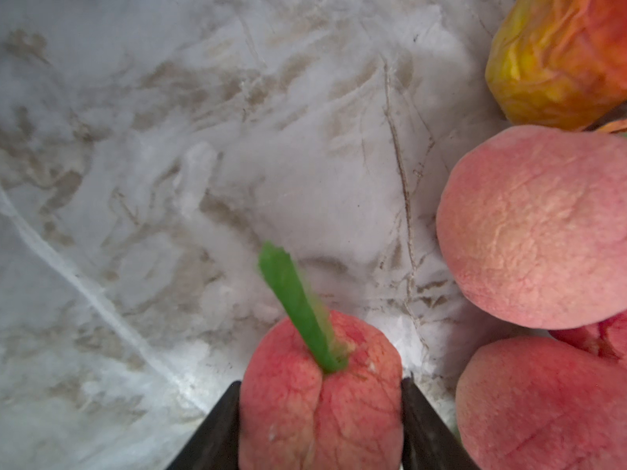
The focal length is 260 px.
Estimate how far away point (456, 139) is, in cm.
12.8
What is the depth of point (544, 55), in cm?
9.0
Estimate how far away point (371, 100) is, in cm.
11.9
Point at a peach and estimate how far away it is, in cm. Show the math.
Location: (571, 216)
Edge pixels: (557, 328), (580, 133)
Span in pixels = √((580 − 557)² + (328 − 133)²) = 196 px
Real span ≈ 5.7 cm
Depth = focal length × real span / span in pixels = 260 × 5.7 / 196 = 7.6 cm
